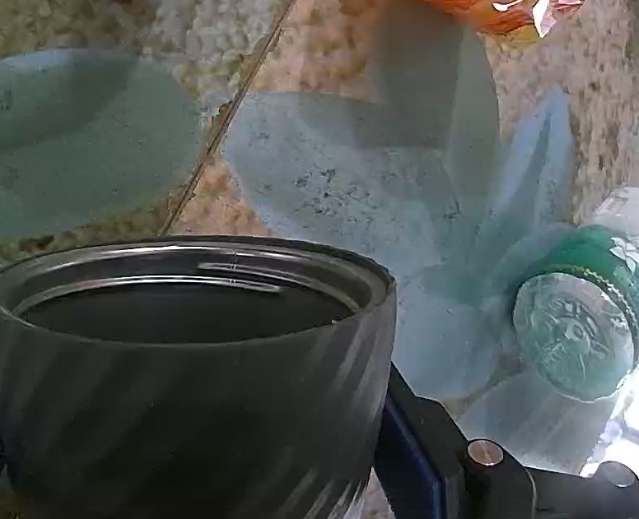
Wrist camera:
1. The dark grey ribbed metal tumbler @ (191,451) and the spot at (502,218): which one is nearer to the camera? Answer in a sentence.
That would be the dark grey ribbed metal tumbler @ (191,451).
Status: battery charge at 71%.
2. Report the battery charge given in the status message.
71%
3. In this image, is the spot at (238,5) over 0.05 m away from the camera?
Yep
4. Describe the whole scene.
A dark, shiny-rimmed metal cup with slanted ridges fills the lower left, with black jointed hardware beside it. Behind it is a speckled tan surface with large blue-grey petal shapes and a dark seam. A translucent item with a green end lies at the right, and a shiny orange wrapper shows at the top edge.
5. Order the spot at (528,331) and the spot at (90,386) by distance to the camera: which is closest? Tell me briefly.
The spot at (90,386).
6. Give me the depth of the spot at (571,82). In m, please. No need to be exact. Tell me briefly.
Looks like 0.22 m.
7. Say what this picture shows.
A dark grey metal cup with slanted ridges is in front of a floral-patterned surface, with a green-capped item and part of an orange wrapper nearby.
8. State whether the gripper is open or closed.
The gripper's jaws aren't shown clearly enough to tell whether it is open or closed.
